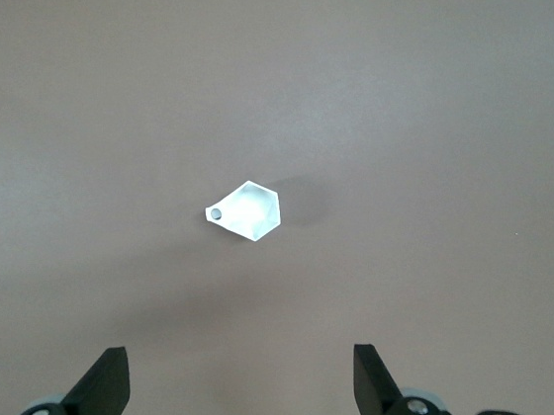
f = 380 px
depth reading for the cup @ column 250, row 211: 58.0 cm
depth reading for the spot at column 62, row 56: 61.8 cm
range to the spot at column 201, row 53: 61.7 cm
